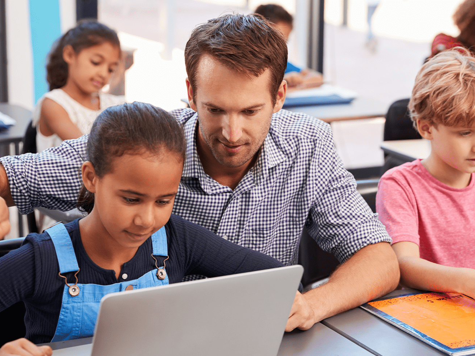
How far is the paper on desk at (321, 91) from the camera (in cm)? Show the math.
Endpoints: (286, 93), (357, 95)
True size ≈ 37.4 cm
Size in pixels = √((357 − 286)² + (95 − 93)²) = 71 px
Focal length ≈ 630 px
Depth = focal length × true size / size in pixels = 630 × 37.4 / 71 = 331.9 cm
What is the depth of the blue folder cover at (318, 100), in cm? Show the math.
Endpoints: (283, 103), (353, 98)
True size ≈ 35.1 cm
Size in pixels = √((353 − 283)² + (103 − 98)²) = 70 px
Depth = focal length × true size / size in pixels = 630 × 35.1 / 70 = 315.9 cm
